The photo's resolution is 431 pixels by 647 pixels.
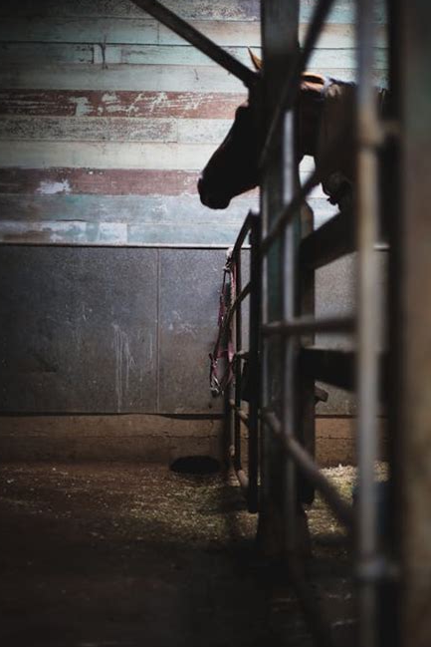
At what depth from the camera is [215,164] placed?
269 centimetres

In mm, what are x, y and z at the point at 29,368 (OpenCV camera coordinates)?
(-1319, 317, 4301)

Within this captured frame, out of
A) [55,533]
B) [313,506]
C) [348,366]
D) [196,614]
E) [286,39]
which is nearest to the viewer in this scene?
[348,366]

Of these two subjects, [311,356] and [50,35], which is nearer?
[311,356]

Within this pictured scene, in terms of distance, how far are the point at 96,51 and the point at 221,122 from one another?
1056 millimetres

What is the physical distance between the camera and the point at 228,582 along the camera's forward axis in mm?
1936

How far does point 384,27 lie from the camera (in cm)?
465

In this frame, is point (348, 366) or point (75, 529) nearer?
point (348, 366)

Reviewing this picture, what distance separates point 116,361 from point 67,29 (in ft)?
8.08

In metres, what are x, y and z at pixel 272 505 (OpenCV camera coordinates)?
(0.20, 0.64, 2.13)

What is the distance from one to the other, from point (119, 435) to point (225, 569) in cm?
233

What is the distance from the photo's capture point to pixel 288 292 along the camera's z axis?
1584 mm

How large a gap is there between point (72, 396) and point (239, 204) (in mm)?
1825

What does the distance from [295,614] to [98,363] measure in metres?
2.88

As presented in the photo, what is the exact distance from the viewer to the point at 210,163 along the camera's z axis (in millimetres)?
2732

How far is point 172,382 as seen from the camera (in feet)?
14.2

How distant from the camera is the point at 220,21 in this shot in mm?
4482

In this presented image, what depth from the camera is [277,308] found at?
216 centimetres

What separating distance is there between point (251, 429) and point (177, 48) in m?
3.17

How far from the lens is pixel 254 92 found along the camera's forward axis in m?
2.32

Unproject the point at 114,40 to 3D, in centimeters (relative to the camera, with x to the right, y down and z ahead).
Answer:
(-74, -208, 442)

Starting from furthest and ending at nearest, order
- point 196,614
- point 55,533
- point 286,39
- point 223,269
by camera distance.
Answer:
point 223,269
point 55,533
point 286,39
point 196,614

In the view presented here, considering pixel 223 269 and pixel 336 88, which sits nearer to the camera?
pixel 336 88
